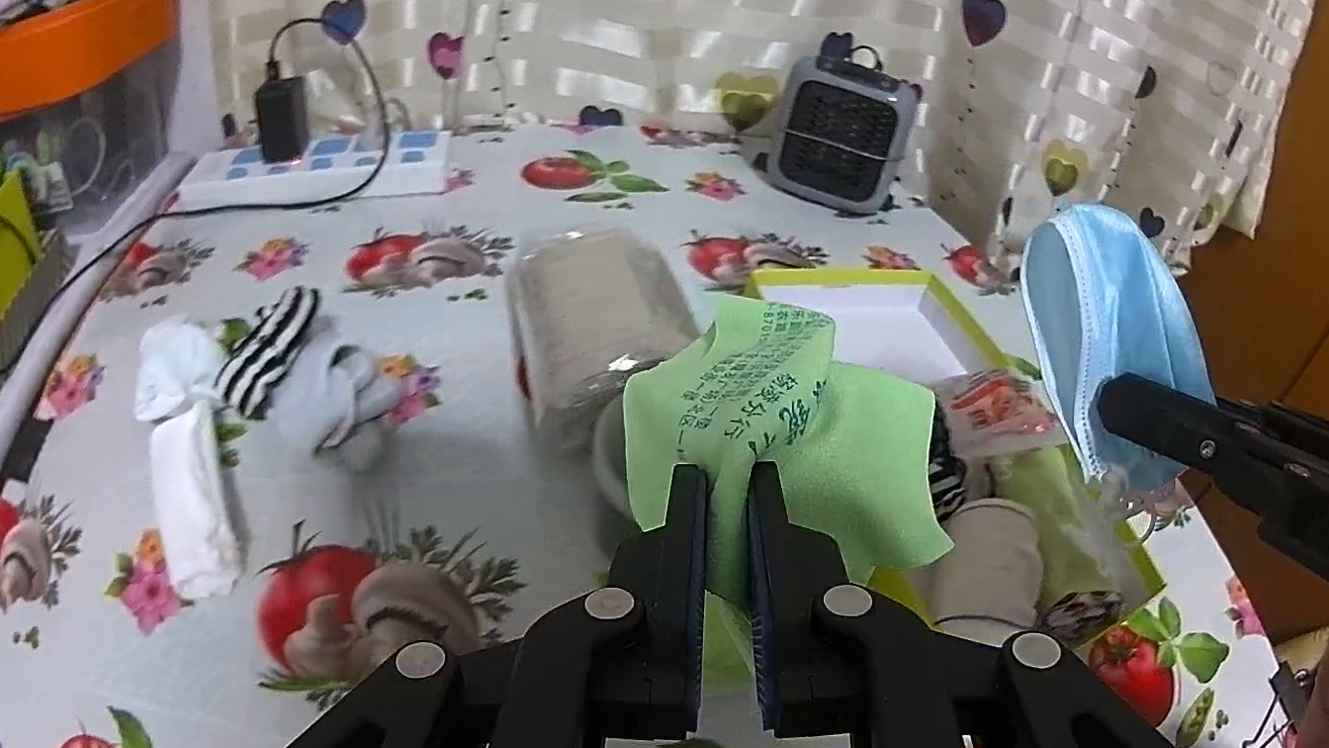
> Judging by depth from the camera, is the wrapped beige roll farther or closer than the yellow-rimmed box at 928,302?
closer
> Toward the green cloth at 779,416, how far does the wrapped beige roll at 591,336 need to go in each camera direction: left/right, up/down, forward/back? In centimetres, please.
6.9 right, 1.4 down, 13.6 back
> Can you tell me if the grey mini heater is narrow enough for a gripper that opens to 30 centimetres?
yep
> To get to the grey mini heater, which way along the depth axis does the green cloth at 779,416 move, closer to the camera or farther from it?
farther
> The yellow-rimmed box at 928,302 is fixed in place; which horizontal direction should the wrapped beige roll be shifted to reach it?
right
> Which vertical direction in the frame gets the grey mini heater over to the wrapped beige roll?
down
